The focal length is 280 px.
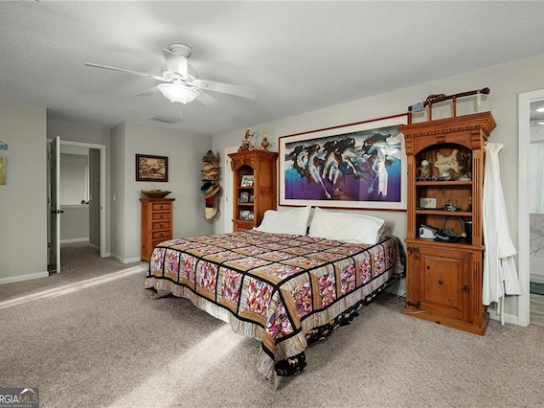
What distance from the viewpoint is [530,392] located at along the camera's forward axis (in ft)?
5.49

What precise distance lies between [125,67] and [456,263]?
3.69 metres

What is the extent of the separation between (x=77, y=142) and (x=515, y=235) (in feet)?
21.3

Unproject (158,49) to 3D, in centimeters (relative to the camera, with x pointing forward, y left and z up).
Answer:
(251, 98, 134)

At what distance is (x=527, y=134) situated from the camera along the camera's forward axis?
254 centimetres

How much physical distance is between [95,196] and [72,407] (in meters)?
5.45

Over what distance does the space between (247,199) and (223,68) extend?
256cm

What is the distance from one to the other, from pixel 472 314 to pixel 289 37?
285cm

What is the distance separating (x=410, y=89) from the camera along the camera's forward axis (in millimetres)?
3261

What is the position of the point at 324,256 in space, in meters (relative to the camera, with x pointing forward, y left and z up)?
(2.55, -0.48, -0.47)

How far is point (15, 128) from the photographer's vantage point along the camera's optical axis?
161 inches

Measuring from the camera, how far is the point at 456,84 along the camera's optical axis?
2.93 metres

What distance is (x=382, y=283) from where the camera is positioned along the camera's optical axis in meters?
2.97

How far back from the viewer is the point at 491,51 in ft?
7.94

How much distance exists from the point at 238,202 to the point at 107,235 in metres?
2.70

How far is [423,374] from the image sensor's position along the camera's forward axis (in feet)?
6.12

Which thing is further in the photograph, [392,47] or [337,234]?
[337,234]

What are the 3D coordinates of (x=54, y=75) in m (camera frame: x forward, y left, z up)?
(3.08, 2.27, 1.35)

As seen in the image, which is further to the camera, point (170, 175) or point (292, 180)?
point (170, 175)

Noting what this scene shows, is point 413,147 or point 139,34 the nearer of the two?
point 139,34

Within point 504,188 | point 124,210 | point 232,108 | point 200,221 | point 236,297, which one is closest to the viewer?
point 236,297

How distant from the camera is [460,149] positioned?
113 inches

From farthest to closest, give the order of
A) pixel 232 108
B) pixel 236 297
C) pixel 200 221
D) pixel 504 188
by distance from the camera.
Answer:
1. pixel 200 221
2. pixel 232 108
3. pixel 504 188
4. pixel 236 297
